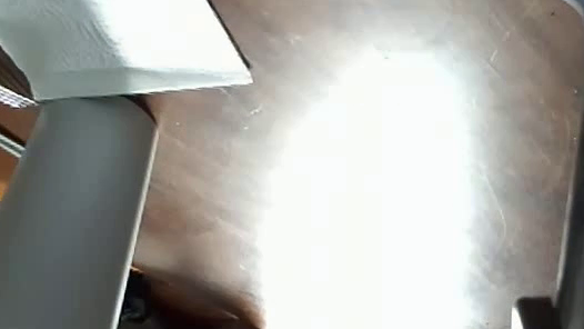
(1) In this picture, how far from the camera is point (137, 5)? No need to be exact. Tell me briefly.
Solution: About 486 millimeters from the camera.
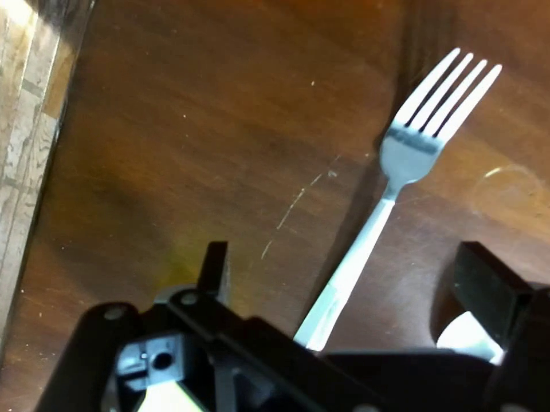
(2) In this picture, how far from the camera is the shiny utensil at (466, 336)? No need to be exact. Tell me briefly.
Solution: About 234 millimeters from the camera.
